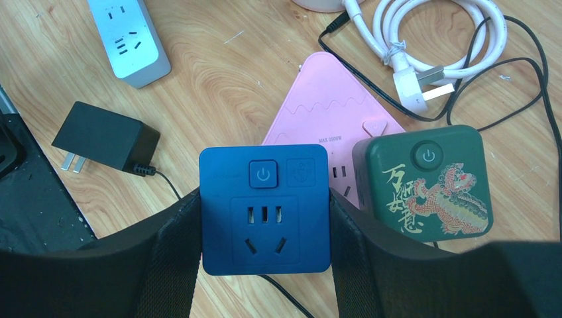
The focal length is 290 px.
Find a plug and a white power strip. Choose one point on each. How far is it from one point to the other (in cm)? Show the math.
Plug: at (100, 135), depth ≈ 23.4 cm
White power strip: at (139, 62), depth ≈ 24.7 cm
Offset in the image plane ≈ 6.9 cm
Depth offset = 24.7 - 23.4 = 1.3 cm
Total distance = √(offset in the image plane² + depth offset²) = √(6.9² + 1.3²) = 7.0 cm
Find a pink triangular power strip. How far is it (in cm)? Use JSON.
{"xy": [333, 115], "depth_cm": 20.2}
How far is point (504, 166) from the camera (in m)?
0.221
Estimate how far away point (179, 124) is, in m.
0.261
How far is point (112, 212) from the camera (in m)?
0.253
